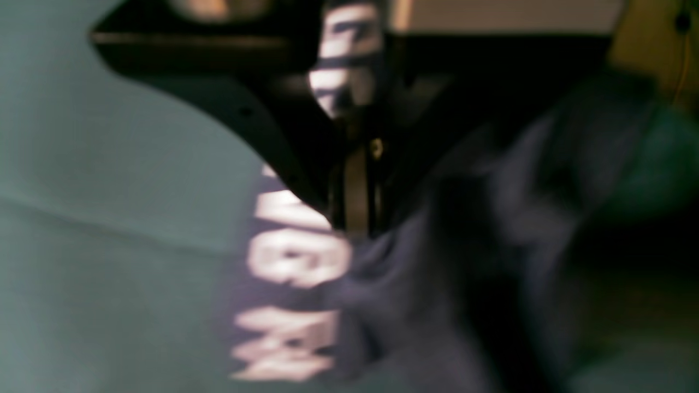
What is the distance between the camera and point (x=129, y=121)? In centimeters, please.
16.2cm

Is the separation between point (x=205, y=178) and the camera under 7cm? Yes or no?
no

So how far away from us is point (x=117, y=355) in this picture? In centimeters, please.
17.2cm

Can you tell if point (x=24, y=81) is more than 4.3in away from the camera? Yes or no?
yes

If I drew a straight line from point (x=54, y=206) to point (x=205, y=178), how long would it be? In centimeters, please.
8.2cm

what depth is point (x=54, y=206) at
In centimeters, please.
16.2cm

